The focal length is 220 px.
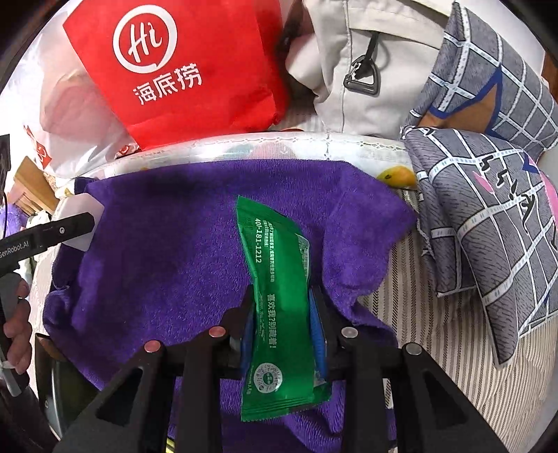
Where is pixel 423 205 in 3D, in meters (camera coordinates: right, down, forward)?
(0.104, -0.023, 0.134)

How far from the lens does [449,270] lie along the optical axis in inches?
4.26

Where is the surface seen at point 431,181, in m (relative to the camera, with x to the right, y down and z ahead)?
(0.101, -0.038, 0.117)

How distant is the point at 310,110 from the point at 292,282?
8.97 inches

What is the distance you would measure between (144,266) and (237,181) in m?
0.116

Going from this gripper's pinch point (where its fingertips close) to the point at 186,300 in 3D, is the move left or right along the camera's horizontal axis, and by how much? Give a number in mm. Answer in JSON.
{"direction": "left", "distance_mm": 77}

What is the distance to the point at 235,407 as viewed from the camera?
4.32 inches

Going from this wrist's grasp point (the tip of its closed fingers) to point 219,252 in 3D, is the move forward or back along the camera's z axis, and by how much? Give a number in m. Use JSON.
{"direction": "forward", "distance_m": 0.034}

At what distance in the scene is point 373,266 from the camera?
113 mm

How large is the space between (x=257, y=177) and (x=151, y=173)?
112 mm

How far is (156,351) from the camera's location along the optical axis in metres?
0.060

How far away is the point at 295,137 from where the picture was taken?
16.4 centimetres

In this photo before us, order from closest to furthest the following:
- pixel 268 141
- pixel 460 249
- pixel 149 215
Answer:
1. pixel 460 249
2. pixel 268 141
3. pixel 149 215

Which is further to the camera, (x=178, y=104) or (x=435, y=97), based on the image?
(x=178, y=104)

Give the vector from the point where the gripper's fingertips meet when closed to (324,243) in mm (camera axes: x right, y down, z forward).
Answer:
(26, -32, 11)

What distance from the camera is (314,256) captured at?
14.3 cm

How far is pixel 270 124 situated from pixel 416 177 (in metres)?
0.164

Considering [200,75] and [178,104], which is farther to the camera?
[178,104]

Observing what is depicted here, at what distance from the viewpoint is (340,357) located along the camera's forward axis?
0.068 meters

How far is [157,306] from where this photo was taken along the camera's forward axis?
149 mm

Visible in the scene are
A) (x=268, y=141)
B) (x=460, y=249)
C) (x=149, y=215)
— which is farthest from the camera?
(x=149, y=215)

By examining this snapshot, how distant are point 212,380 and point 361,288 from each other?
8.4 cm

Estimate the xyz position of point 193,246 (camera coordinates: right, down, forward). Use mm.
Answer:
(-75, 8, 169)

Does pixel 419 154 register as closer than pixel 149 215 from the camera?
Yes

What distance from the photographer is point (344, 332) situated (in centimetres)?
7.7

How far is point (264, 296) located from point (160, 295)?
0.360 ft

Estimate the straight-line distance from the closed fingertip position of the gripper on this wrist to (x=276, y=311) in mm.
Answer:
32
